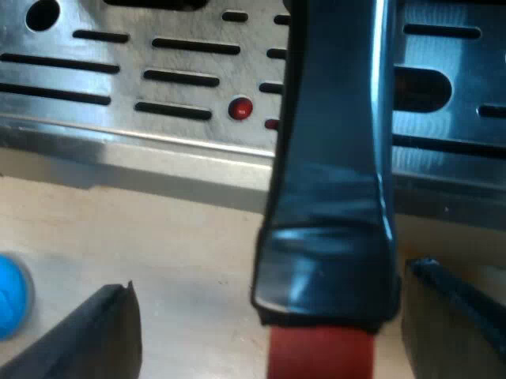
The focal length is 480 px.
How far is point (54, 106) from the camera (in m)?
0.23
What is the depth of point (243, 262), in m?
0.25
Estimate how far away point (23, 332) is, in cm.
26.7
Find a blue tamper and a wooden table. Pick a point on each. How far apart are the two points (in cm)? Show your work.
Blue tamper: at (9, 304), depth ≈ 25.5 cm
Wooden table: at (158, 237), depth ≈ 26.2 cm
Offset across the image ≈ 8.3 cm
Depth offset = 26.2 - 25.5 = 0.7 cm
Straight-line distance = √(offset across the image² + depth offset²) = √(8.3² + 0.7²) = 8.3 cm
